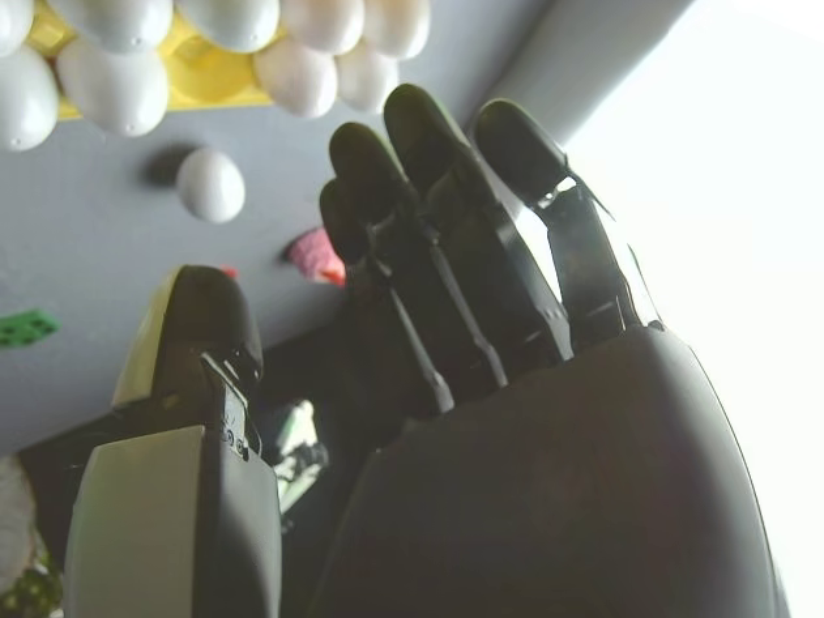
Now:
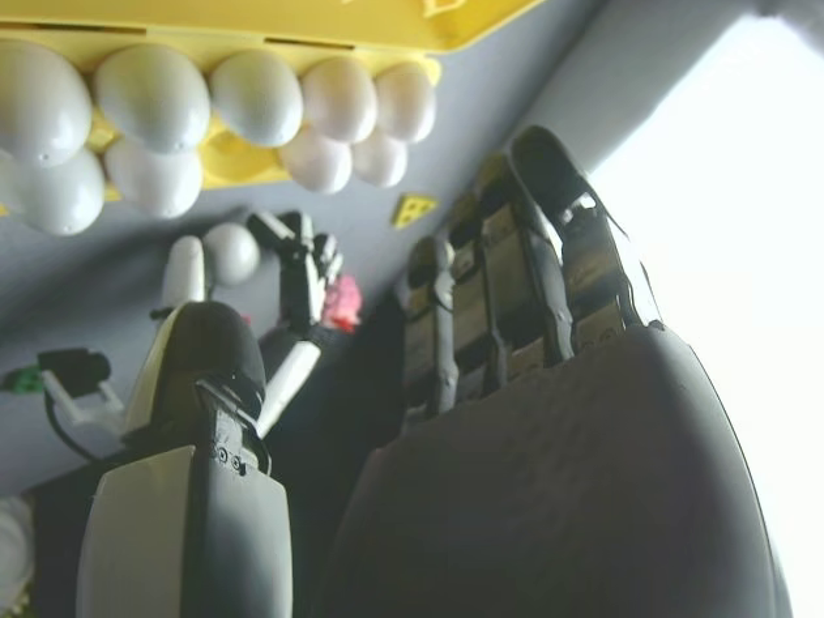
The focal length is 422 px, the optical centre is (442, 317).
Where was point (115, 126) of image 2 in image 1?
[65, 20]
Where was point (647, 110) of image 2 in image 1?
[658, 34]
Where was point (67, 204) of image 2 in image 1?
[15, 114]
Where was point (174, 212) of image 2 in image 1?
[138, 129]
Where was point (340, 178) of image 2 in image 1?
[324, 99]
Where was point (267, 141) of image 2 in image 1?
[239, 44]
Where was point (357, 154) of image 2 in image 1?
[342, 72]
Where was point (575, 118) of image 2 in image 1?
[579, 47]
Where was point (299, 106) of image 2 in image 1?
[275, 4]
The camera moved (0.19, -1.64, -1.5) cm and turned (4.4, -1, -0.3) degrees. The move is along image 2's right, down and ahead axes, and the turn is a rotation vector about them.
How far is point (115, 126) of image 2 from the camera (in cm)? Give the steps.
In image 1: (65, 20)
Lens distortion: too large to triangulate
Estimated depth ≈ 15.9 cm
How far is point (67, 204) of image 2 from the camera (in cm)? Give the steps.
In image 1: (15, 114)
Lens distortion: too large to triangulate
Estimated depth ≈ 16.4 cm
